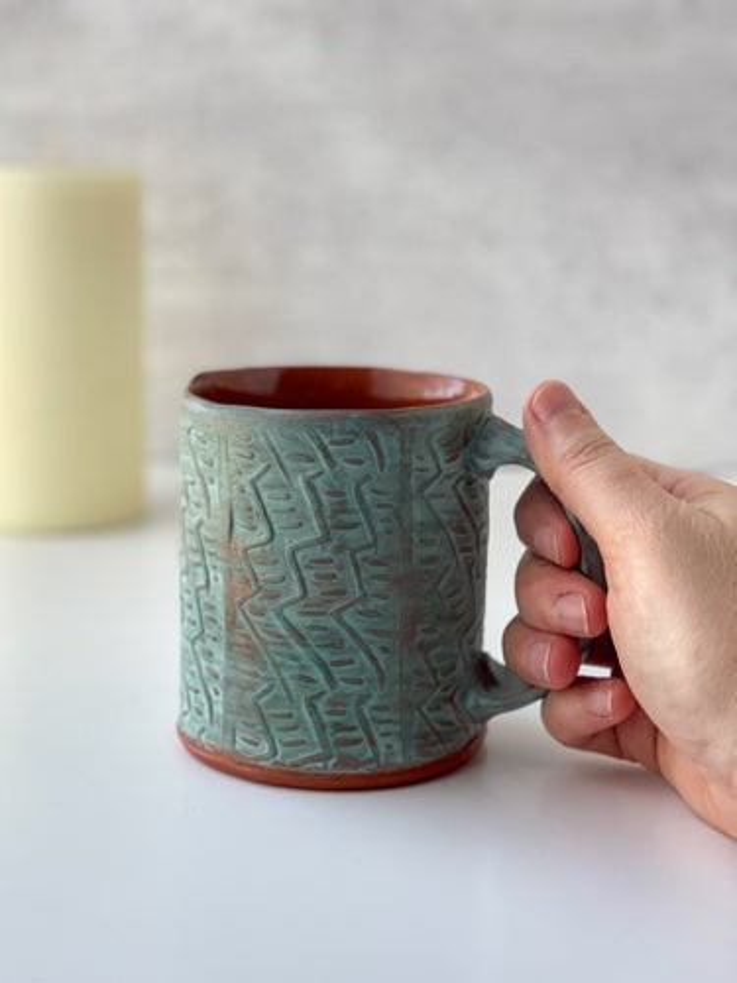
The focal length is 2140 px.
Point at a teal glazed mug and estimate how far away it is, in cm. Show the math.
Location: (337, 573)
Edge pixels: (337, 785), (340, 368)
Size in pixels = √((340 − 337)² + (785 − 368)²) = 417 px
Real size ≈ 10.8 cm
Distance = focal length × real size / size in pixels = 2140 × 10.8 / 417 = 55.4 cm
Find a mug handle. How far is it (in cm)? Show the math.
Location: (484, 669)
Edge pixels: (511, 708), (515, 429)
Size in pixels = √((515 − 511)² + (708 − 429)²) = 279 px
Real size ≈ 7.5 cm
Distance = focal length × real size / size in pixels = 2140 × 7.5 / 279 = 57.5 cm
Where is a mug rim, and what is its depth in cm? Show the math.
Location: (358, 376)
Edge pixels: (189, 388), (488, 392)
Size in pixels = √((488 − 189)² + (392 − 388)²) = 299 px
Real size ≈ 8.4 cm
Distance = focal length × real size / size in pixels = 2140 × 8.4 / 299 = 60.1 cm
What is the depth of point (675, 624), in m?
0.530
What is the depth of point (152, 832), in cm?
55.2
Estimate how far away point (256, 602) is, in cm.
55.2
